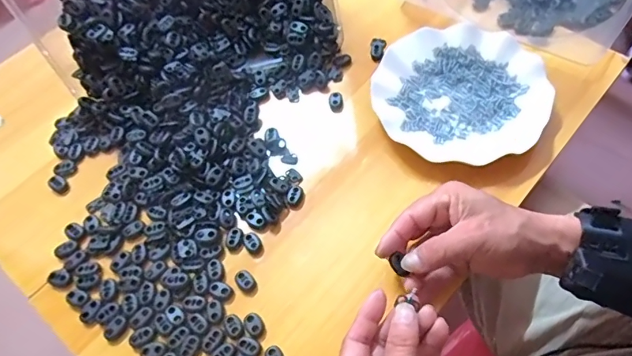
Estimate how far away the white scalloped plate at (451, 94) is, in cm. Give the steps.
Edges: (369, 94), (555, 94)
Physical size ≈ 19.8 cm
Apparent size = 555 - 369 = 186 px
Focal length ≈ 450 px
Distance from the camera = focal length * physical size / apparent size = 450 * 19.8 / 186 = 47.9 cm
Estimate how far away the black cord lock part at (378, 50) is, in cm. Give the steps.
Edges: (377, 38), (377, 62)
Physical size ≈ 2.9 cm
Apparent size = 62 - 38 = 24 px
Distance from the camera = focal length * physical size / apparent size = 450 * 2.9 / 24 = 54.4 cm
